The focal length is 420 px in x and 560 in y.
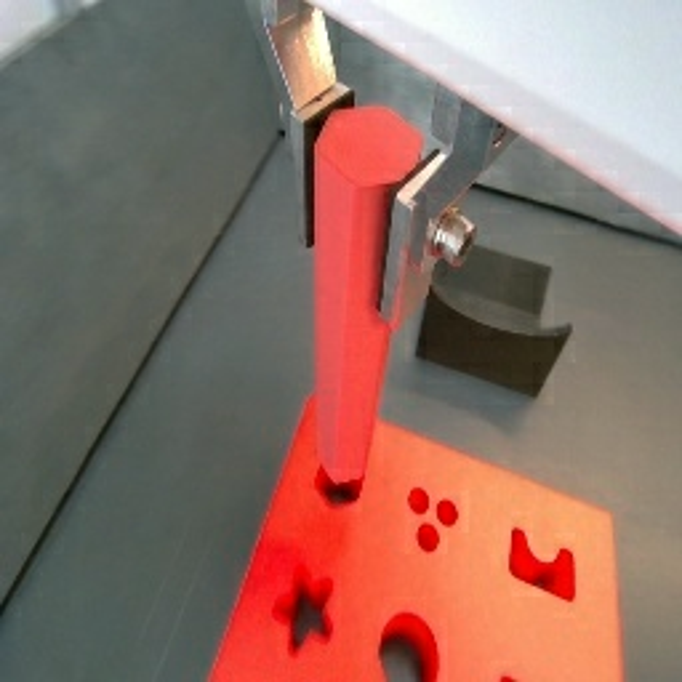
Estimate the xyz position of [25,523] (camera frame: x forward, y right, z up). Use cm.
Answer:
(31.2, -23.2, -10.2)

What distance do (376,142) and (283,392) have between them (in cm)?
28.4

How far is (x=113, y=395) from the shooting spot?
377mm

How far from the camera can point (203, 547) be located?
32.5 cm

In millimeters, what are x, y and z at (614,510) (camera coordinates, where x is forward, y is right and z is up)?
(343, 233, -104)

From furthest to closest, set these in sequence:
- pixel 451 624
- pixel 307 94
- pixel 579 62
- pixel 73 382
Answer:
1. pixel 73 382
2. pixel 451 624
3. pixel 307 94
4. pixel 579 62

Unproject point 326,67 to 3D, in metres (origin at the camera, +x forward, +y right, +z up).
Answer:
(0.137, -0.002, 0.068)

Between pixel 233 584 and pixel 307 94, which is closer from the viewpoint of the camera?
pixel 307 94

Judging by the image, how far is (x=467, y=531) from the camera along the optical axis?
0.934 feet

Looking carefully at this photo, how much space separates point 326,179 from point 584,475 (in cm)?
34.0

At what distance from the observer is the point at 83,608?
30.2cm

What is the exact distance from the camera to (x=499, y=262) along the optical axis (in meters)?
0.44

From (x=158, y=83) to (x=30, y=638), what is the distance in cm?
40.1

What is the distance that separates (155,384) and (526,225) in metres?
0.45

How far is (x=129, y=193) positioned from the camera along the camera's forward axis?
0.41m

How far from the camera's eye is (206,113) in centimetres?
50.1

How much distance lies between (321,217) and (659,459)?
0.39 meters

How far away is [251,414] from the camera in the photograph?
1.257 ft

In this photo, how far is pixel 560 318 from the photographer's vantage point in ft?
1.46

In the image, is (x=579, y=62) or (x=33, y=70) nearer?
(x=579, y=62)

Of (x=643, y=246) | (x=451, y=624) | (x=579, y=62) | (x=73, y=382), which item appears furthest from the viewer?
(x=643, y=246)

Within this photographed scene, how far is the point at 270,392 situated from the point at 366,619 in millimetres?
184

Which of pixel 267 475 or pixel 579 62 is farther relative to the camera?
pixel 267 475
